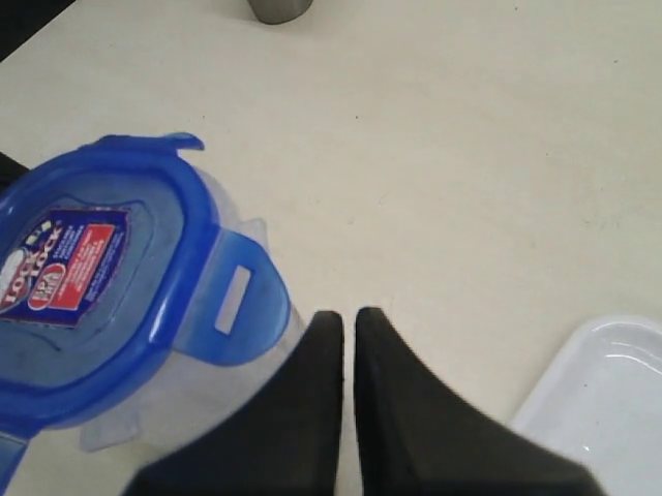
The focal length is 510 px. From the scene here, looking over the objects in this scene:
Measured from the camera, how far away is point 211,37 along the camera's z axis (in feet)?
1.709

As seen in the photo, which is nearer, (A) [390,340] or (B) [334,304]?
(A) [390,340]

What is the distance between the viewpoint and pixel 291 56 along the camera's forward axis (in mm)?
472

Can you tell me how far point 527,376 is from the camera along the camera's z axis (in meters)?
0.273

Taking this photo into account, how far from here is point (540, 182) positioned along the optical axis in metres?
0.334

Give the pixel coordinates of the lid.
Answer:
(93, 300)

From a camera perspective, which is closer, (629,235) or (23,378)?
(23,378)

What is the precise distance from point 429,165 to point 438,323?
120 mm

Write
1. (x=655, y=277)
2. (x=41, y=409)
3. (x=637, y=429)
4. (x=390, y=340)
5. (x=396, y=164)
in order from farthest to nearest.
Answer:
(x=396, y=164)
(x=655, y=277)
(x=637, y=429)
(x=41, y=409)
(x=390, y=340)

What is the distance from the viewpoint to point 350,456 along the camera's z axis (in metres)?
0.274

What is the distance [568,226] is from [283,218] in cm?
18.8

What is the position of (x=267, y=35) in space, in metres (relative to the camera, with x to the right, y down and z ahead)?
(-0.061, -0.190, 0.499)

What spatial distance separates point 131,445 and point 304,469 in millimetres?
297

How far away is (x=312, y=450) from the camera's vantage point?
0.198 feet

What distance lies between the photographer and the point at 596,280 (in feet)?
0.953

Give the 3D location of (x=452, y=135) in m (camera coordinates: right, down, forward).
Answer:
(0.090, -0.069, 0.373)

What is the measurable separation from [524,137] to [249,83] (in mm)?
246

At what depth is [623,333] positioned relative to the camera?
0.266 m
